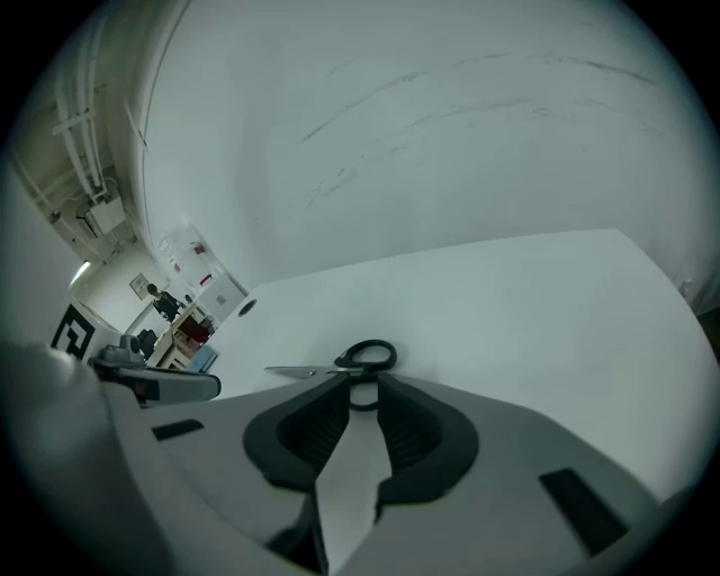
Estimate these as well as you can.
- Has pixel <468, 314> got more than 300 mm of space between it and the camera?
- no
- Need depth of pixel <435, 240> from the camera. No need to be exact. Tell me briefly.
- Estimated at 419 mm.
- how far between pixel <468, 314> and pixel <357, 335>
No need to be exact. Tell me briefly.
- ~119 mm
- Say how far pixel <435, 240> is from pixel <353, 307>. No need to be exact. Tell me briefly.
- Somewhere around 319 mm.
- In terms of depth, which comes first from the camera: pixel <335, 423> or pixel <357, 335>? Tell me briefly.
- Going with pixel <335, 423>.
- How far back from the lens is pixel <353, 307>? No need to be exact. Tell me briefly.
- Close to 231 mm.
